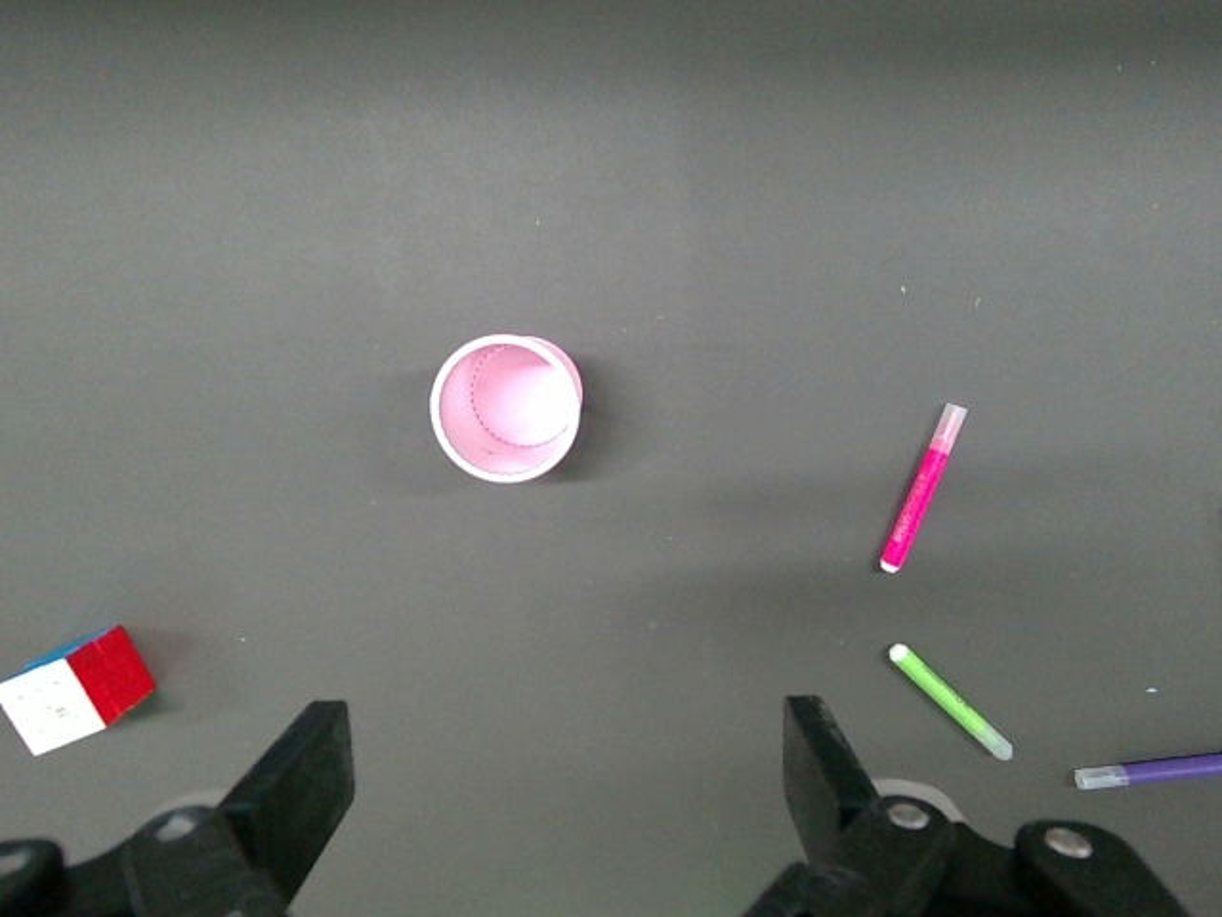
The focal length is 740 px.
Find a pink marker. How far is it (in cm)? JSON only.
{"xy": [923, 490], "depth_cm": 54.6}
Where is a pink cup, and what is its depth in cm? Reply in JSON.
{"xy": [506, 409], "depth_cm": 54.2}
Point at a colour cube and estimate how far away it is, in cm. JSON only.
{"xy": [77, 688], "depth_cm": 52.5}
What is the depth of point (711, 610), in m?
0.573
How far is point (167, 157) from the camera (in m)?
0.510
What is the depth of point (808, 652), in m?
0.580
